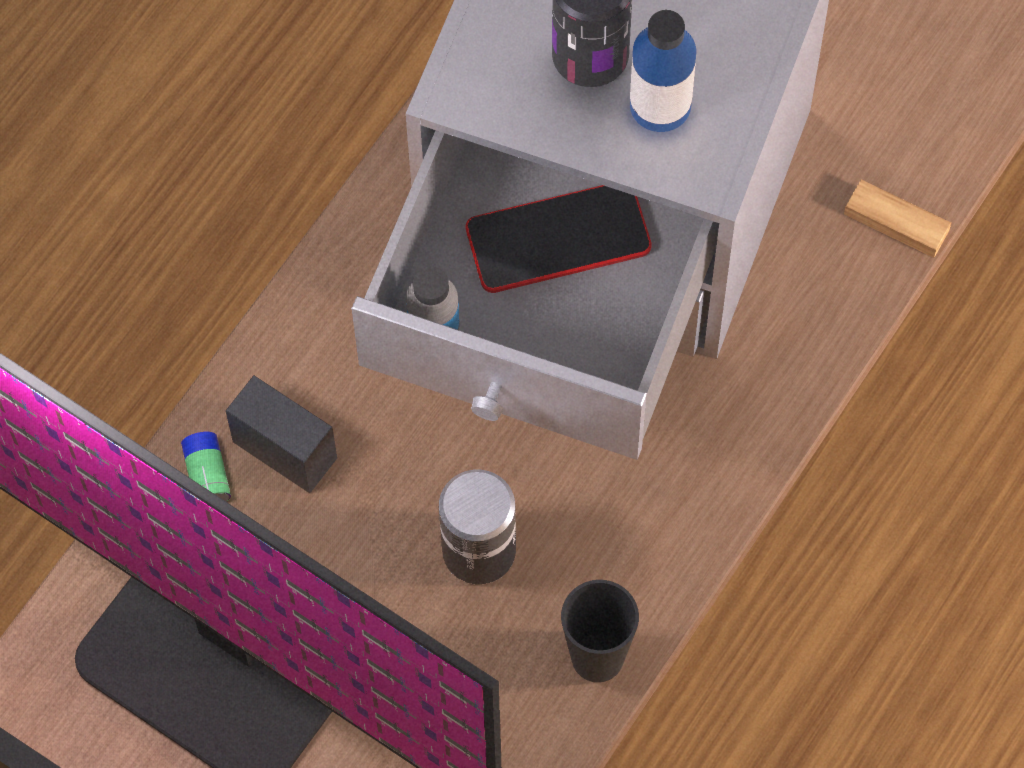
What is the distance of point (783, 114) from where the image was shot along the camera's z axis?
2.798 metres

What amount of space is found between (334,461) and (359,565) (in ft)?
0.335

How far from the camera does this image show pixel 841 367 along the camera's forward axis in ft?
9.690

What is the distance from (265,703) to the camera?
2823 millimetres

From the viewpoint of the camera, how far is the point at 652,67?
8.626 ft

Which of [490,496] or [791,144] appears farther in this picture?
[791,144]

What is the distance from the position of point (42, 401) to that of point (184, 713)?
1.498 ft

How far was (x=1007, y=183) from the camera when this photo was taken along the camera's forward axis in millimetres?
3887

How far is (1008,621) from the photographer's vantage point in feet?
12.048

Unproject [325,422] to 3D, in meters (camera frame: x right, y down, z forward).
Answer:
(-0.165, 0.034, 2.852)

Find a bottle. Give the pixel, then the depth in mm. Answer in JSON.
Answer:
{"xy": [662, 73], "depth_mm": 2630}

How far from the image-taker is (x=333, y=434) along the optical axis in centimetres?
286.7

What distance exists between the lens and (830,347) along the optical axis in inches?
116.59

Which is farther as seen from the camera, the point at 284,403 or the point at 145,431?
the point at 145,431

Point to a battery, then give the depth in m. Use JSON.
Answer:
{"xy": [206, 463], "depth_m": 2.886}

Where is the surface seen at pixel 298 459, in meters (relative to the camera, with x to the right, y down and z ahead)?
(-0.188, 0.067, 2.840)

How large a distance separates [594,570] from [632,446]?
0.623 feet

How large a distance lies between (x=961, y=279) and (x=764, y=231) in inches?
34.89

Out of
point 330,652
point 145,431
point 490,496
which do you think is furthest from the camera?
point 145,431
